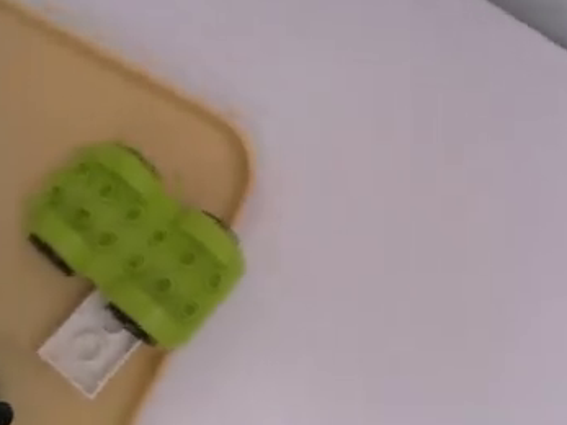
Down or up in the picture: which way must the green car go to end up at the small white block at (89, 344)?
down

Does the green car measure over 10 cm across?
no

